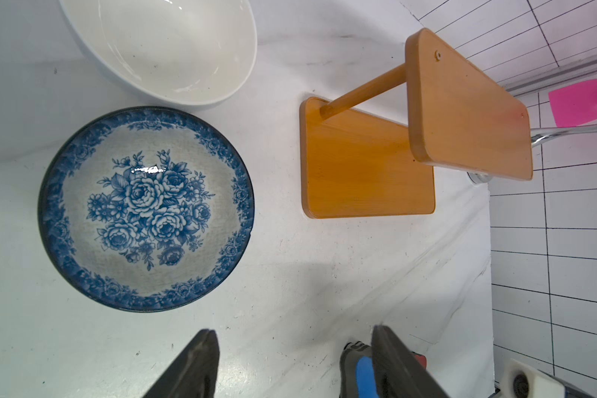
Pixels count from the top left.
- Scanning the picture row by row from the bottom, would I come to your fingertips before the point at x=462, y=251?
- yes
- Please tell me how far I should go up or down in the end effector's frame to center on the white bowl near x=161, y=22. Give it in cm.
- up: 11.3 centimeters
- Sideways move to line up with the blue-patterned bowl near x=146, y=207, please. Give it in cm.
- left: 10.7 centimeters
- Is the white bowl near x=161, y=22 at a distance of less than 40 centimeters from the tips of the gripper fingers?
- yes
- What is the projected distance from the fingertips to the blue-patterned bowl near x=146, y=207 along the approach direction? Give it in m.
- 0.106 meters
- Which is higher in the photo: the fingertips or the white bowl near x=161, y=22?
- the white bowl near x=161, y=22
